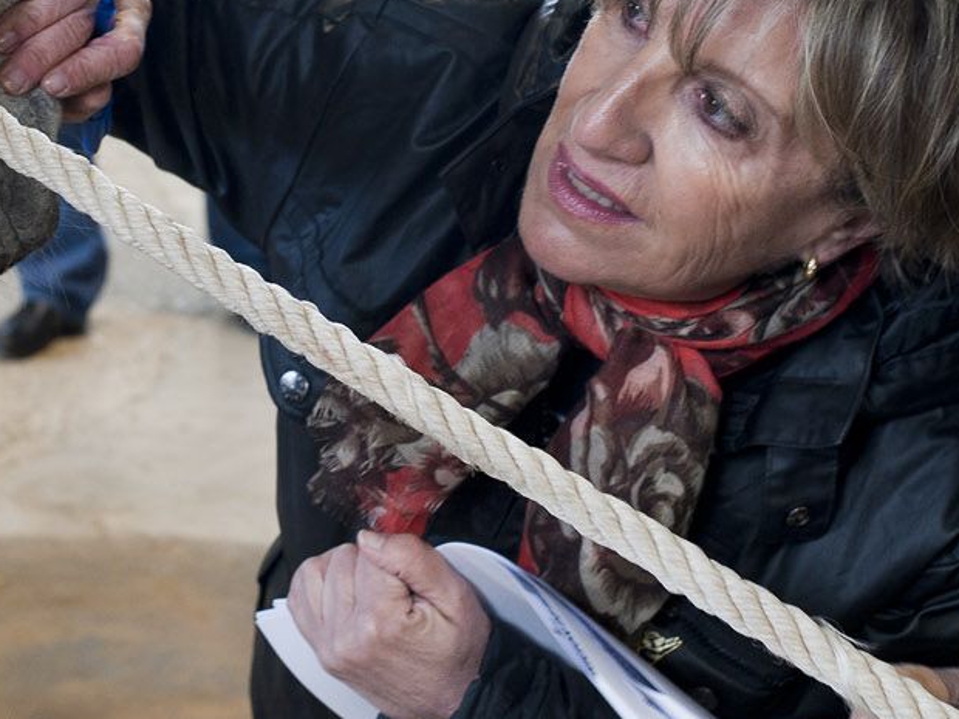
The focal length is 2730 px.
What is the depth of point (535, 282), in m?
1.345
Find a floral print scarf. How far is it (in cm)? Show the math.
Position in the image: (610, 427)
Edges: (314, 470), (874, 279)
Size in pixels = sqrt((874 - 314)^2 + (470 - 279)^2) = 592 px
Real size: about 28.5 cm
Depth = focal length * real size / size in pixels = 2730 * 28.5 / 592 = 131.4 cm
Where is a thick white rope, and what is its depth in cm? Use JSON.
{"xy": [512, 467], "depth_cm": 106.0}
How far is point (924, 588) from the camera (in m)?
1.280
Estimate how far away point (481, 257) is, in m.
1.353
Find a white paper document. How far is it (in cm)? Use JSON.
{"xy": [605, 671], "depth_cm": 111.2}
